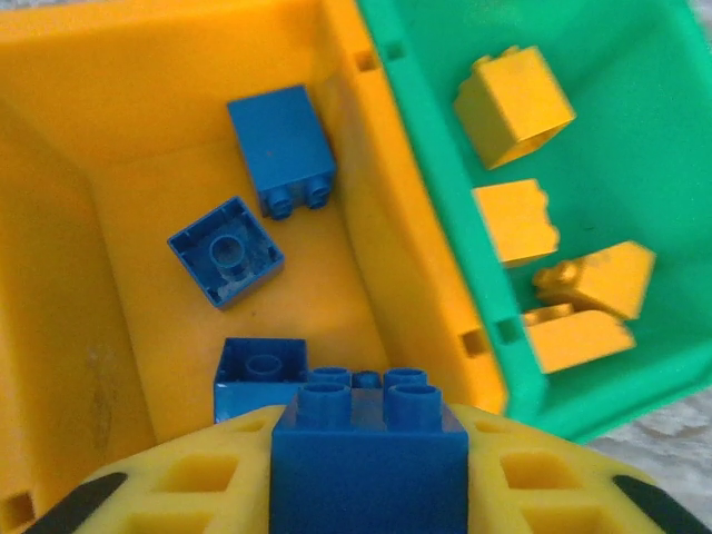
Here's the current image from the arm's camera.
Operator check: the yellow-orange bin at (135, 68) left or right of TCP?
Hmm, left.
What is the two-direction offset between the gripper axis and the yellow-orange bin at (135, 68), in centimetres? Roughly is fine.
Shift 7 centimetres left and 7 centimetres up.
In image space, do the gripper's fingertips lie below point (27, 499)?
No.
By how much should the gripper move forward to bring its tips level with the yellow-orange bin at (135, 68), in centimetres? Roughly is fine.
8 centimetres or so.
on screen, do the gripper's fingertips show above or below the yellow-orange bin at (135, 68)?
In the camera image, the gripper's fingertips are below the yellow-orange bin at (135, 68).
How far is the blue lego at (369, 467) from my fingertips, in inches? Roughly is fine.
Looks like 1 inch.
